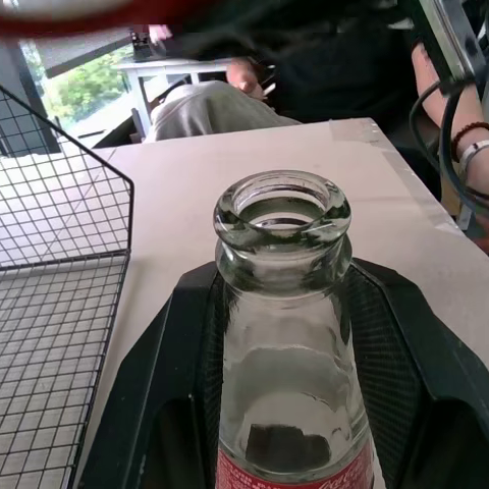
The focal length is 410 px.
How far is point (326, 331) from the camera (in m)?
0.086
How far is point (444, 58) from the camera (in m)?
0.109
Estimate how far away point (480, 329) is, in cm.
24.7
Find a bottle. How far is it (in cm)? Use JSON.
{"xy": [295, 320], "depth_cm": 8.2}
